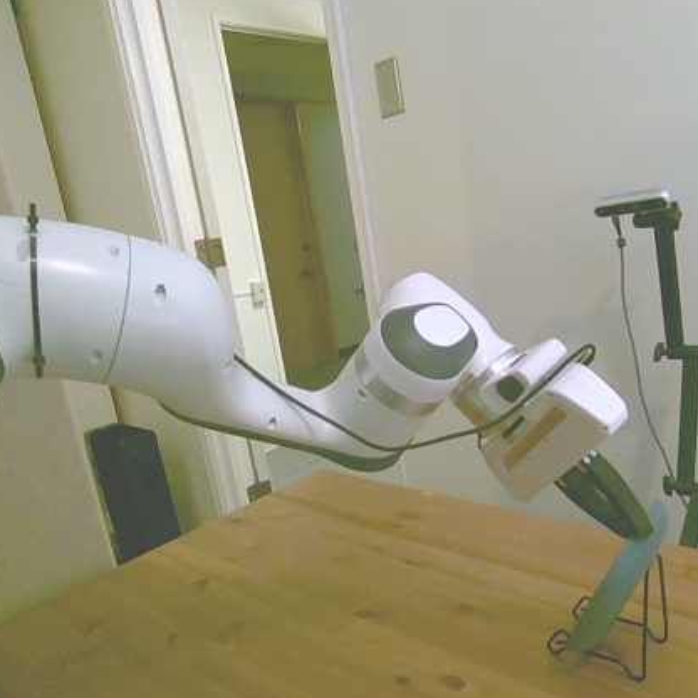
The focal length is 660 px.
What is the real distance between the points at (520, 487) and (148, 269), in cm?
44.1
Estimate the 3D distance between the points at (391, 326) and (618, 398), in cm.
21.2
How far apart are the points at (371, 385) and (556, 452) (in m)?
0.19
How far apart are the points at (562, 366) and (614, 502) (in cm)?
14.3
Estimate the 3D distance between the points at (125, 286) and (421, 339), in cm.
23.9
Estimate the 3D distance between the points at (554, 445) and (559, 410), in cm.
4.5
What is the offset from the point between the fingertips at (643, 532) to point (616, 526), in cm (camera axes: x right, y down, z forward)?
-2.5, -0.6, 0.4
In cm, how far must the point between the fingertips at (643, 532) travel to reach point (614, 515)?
3.1
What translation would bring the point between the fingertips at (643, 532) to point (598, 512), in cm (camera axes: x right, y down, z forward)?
-4.1, -1.7, 1.3
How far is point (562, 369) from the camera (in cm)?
60.1
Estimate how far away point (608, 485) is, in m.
0.64
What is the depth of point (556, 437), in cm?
62.9
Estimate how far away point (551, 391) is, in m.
0.59
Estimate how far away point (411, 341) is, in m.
0.57
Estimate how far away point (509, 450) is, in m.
0.70
